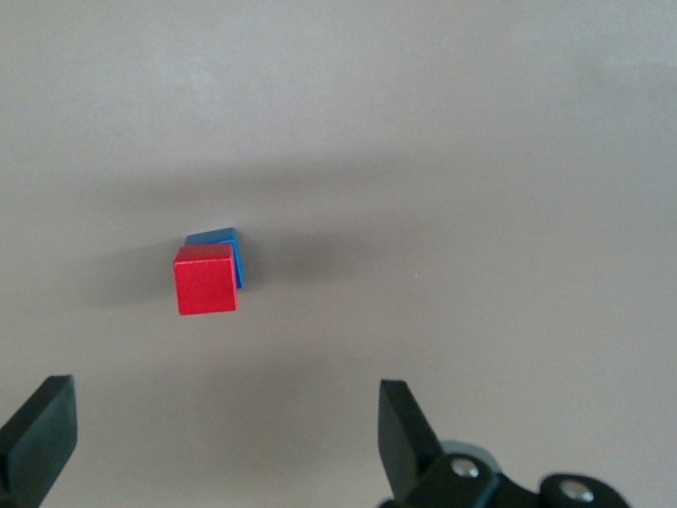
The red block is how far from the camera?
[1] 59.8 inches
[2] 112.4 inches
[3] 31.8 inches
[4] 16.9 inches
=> [4] 16.9 inches
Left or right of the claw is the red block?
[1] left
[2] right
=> [1] left
